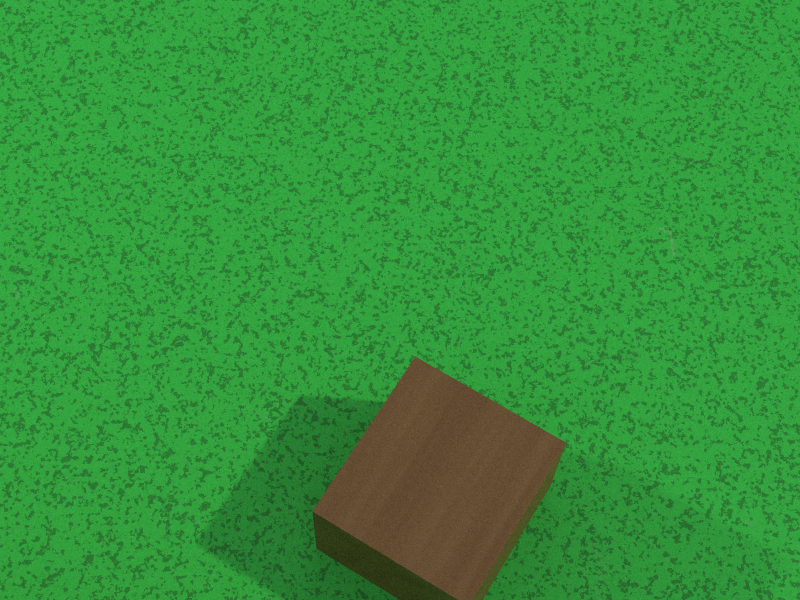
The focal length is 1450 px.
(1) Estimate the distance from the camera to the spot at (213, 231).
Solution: Approx. 363 millimeters.
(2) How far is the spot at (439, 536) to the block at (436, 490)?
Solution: Approx. 10 millimeters.
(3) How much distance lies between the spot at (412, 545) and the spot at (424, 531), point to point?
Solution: Approx. 4 millimeters.
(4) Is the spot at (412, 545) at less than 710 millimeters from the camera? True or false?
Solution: True.
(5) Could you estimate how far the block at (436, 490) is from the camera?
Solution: Approx. 306 millimeters.
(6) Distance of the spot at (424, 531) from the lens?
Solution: Approx. 302 millimeters.
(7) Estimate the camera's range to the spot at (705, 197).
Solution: Approx. 371 millimeters.
